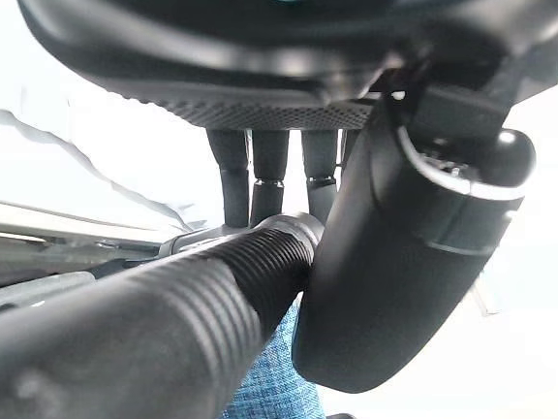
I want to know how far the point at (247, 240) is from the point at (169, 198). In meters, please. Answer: 0.394 m
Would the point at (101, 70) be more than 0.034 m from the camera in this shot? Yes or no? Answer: yes
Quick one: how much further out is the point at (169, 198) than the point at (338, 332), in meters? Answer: 0.372 m
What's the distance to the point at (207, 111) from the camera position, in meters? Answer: 0.083 m
